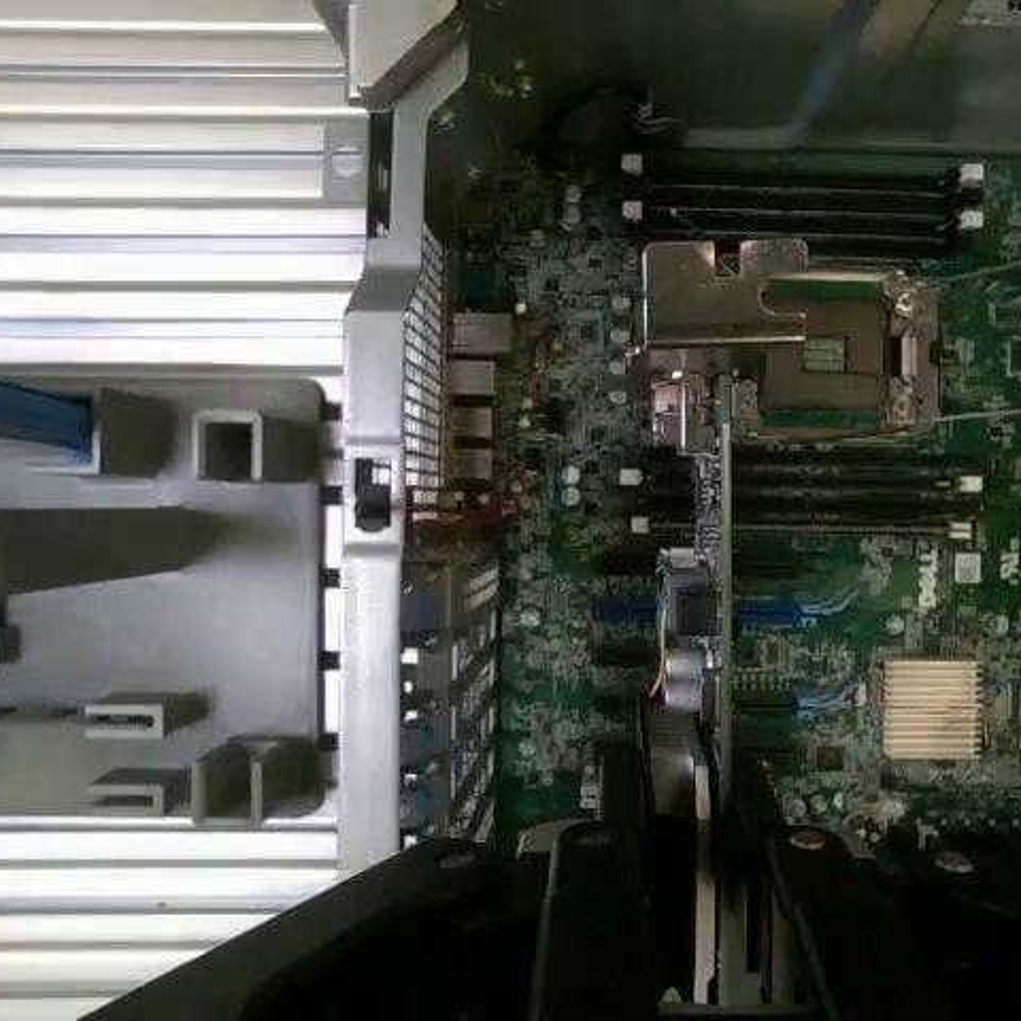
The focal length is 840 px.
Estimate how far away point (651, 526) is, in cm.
36.0
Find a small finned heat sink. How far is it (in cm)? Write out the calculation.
Position in the image: (930, 707)
Edges: (932, 660), (932, 760)
Size in pixels = 760 - 660 = 100 px
Physical size ≈ 4.5 cm
Depth = focal length · physical size / size in pixels = 840 · 4.5 / 100 = 37.8 cm
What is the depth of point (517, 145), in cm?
36.7
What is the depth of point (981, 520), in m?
0.373
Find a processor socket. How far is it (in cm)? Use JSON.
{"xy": [851, 390], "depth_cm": 37.0}
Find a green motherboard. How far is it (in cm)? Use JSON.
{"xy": [1007, 534], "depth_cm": 37.3}
